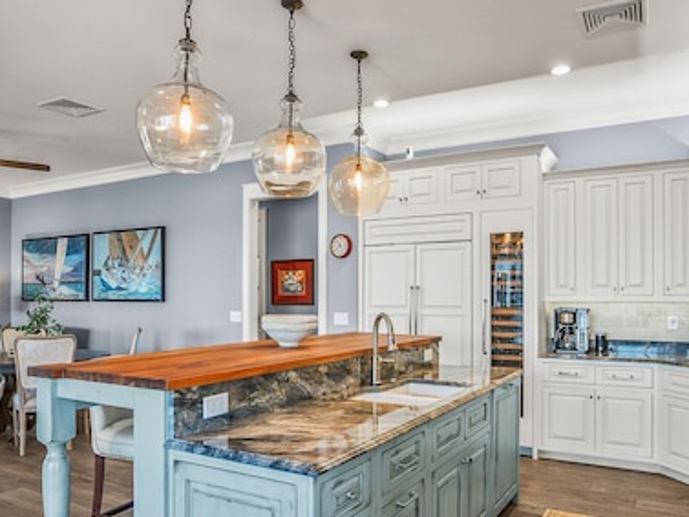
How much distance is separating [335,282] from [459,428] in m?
3.13

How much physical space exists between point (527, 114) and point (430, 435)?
349cm

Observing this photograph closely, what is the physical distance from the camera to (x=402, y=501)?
82.7 inches

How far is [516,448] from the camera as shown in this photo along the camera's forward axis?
357 centimetres

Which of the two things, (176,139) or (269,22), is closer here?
(176,139)

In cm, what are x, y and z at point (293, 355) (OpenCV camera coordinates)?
(-23, 44, 258)

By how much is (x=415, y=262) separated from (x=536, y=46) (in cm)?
216

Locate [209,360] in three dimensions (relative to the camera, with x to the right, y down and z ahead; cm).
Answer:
(-56, 43, 242)

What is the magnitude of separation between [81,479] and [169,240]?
10.6 ft

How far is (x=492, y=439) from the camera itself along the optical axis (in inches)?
124

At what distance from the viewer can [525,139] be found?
5.17 meters

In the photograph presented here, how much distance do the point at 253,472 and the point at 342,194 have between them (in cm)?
216

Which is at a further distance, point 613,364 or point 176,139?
point 613,364

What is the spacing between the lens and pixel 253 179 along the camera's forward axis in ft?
20.3

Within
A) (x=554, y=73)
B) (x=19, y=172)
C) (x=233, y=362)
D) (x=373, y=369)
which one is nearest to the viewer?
(x=233, y=362)

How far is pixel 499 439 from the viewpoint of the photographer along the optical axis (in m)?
3.27

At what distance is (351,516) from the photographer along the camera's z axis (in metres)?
1.78

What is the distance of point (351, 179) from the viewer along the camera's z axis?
3.54m

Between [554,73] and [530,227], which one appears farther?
[530,227]

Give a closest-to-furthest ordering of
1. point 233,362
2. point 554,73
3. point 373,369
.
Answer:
1. point 233,362
2. point 373,369
3. point 554,73

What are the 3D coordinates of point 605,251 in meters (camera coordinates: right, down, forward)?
(2.08, -0.05, 4.51)

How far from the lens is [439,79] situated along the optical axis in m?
3.94

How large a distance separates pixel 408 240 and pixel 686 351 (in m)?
2.43
